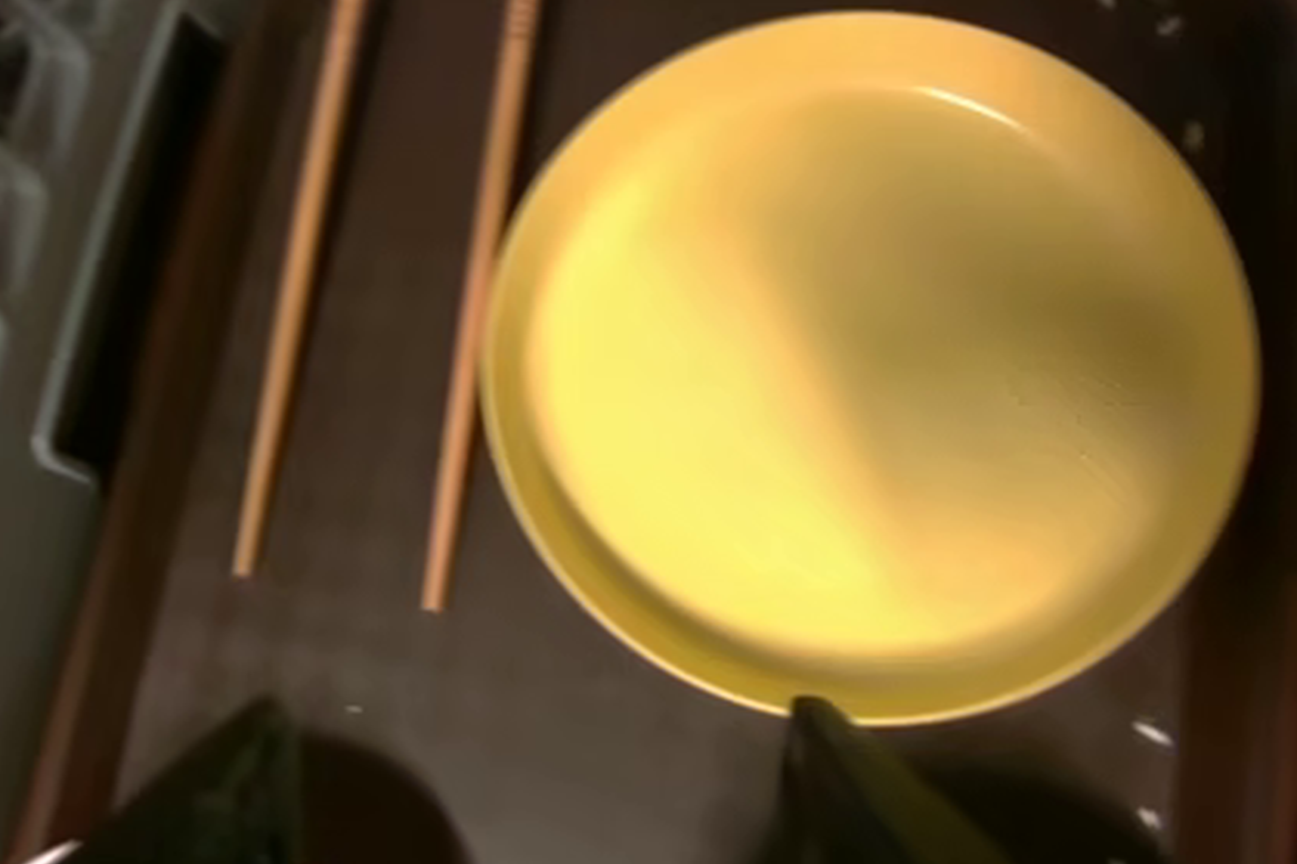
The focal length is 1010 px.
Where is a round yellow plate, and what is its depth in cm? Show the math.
Position in the image: (868, 379)
Edges: (489, 319), (1254, 412)
Size in pixels = √((1254 − 489)² + (412 − 319)²) = 771 px
Physical size ≈ 18.6 cm
Distance = focal length × physical size ÷ size in pixels = 1010 × 18.6 ÷ 771 = 24.4 cm
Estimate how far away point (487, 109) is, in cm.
30.8
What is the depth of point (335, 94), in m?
0.308
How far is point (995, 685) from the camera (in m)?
0.234
